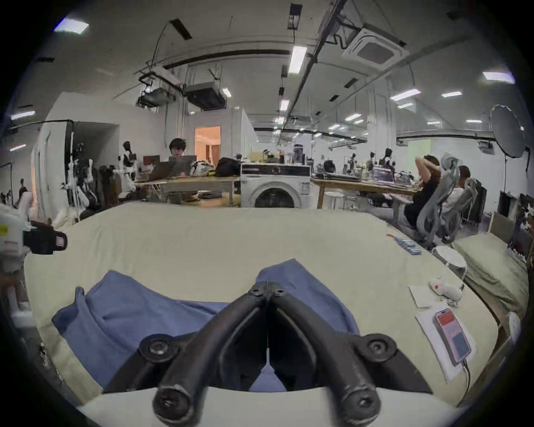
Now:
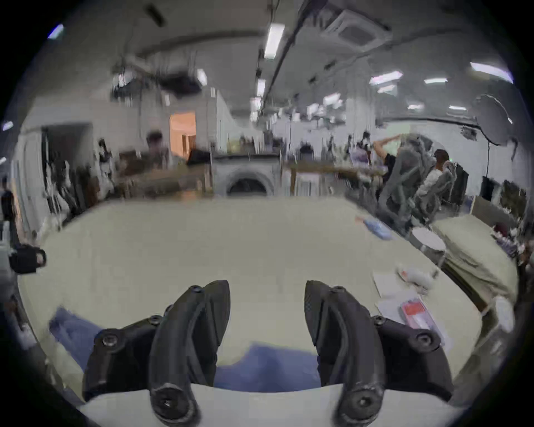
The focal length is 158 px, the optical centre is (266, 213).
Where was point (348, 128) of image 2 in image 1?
[370, 145]
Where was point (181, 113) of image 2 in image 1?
[206, 125]
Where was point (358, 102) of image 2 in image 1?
[378, 120]
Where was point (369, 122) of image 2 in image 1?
[391, 140]
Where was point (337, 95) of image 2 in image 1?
[358, 113]
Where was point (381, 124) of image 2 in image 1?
[402, 141]
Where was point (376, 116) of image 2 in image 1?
[397, 134]
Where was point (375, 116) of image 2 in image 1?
[395, 134]
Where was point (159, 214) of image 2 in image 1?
[186, 218]
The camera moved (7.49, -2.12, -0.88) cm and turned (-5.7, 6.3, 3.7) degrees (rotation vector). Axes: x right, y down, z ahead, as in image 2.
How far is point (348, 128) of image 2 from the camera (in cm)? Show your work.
Match in image 1: (370, 145)
Lens distortion: too large to triangulate
Estimated depth ≈ 528.5 cm
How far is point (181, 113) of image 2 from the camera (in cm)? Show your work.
Match in image 1: (206, 125)
Lens distortion: too large to triangulate
Estimated depth ≈ 467.9 cm
